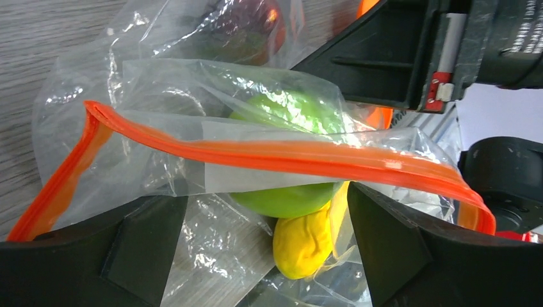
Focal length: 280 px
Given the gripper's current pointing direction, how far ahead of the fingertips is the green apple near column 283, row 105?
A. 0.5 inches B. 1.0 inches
B
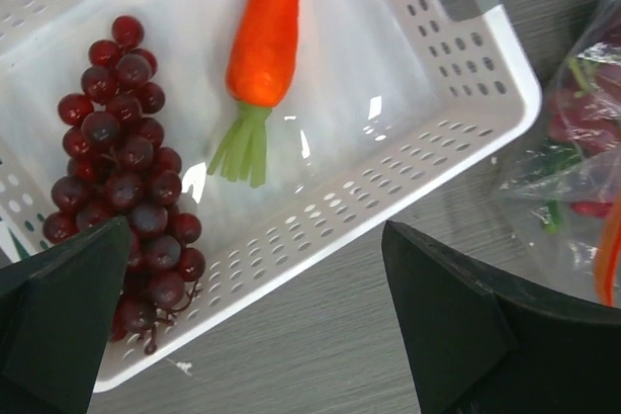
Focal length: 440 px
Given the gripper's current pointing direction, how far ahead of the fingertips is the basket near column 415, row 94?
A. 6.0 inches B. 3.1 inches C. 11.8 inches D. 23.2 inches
A
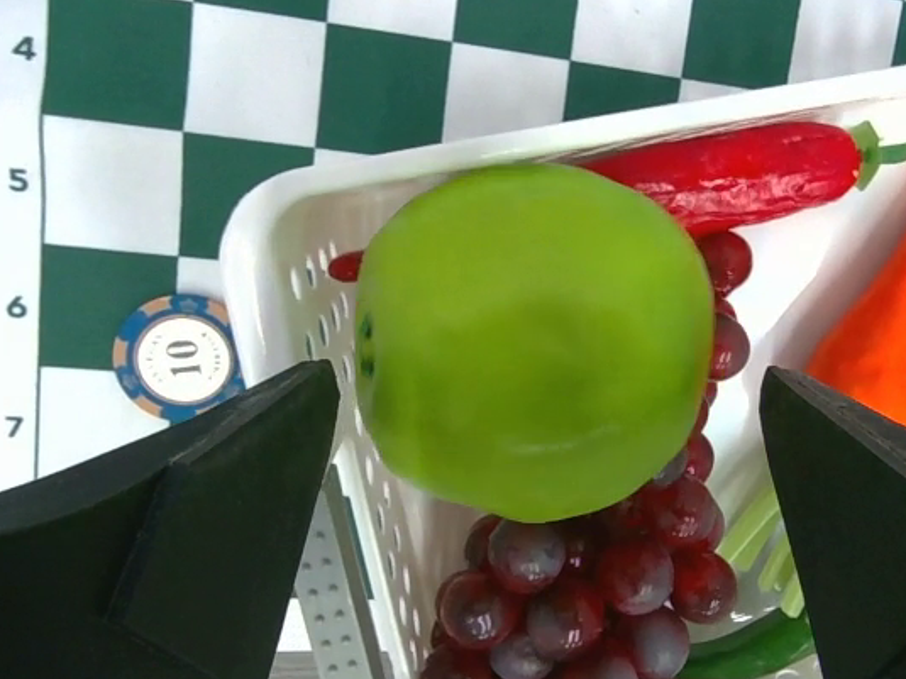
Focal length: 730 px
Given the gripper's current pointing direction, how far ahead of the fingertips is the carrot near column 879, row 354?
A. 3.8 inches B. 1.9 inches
B
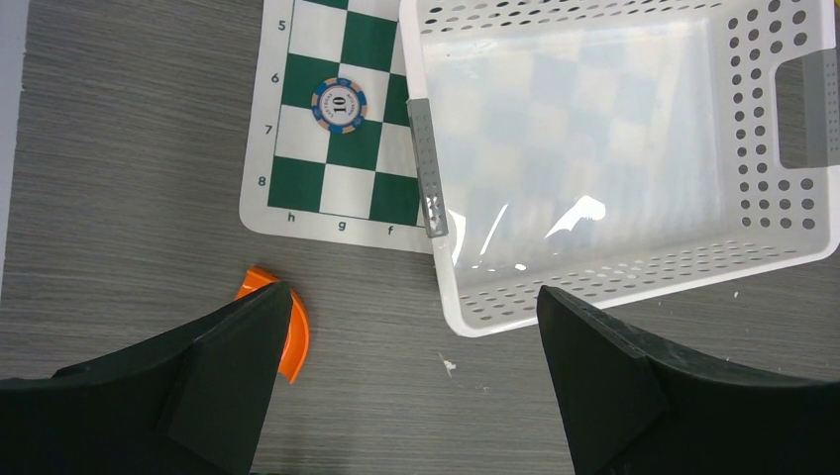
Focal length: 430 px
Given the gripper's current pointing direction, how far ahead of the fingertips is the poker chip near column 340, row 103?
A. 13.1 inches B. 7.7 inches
B
